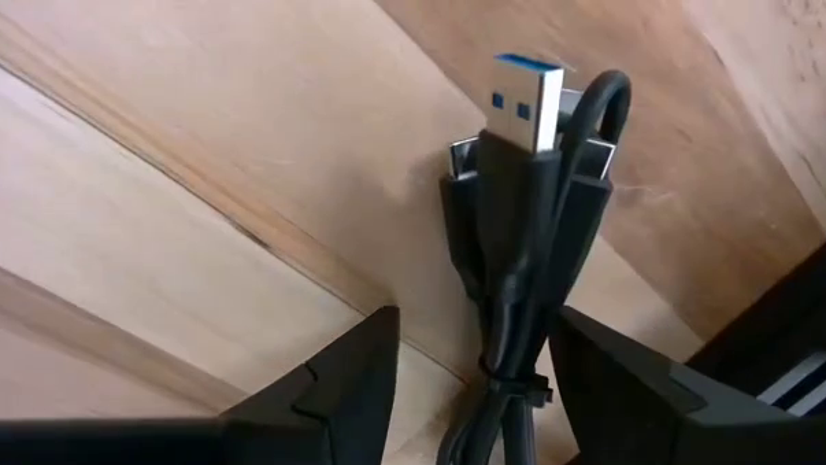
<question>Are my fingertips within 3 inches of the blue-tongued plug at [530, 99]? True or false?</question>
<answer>True.</answer>
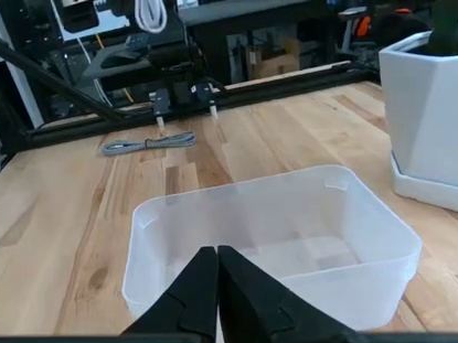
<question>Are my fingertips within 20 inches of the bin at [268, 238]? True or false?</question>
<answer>True.</answer>
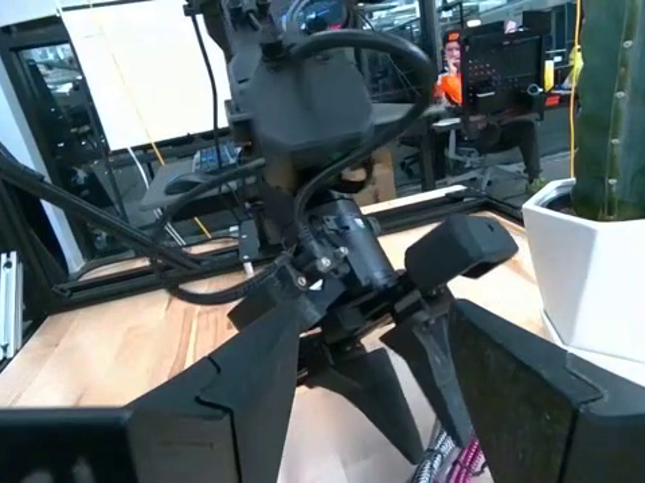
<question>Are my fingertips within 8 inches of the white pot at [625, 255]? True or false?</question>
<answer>False.</answer>
